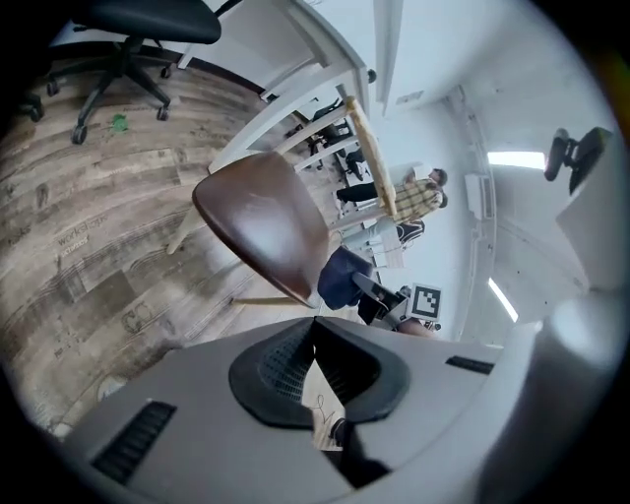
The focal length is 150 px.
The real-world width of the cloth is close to 4.4 inches.
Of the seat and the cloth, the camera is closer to the seat.
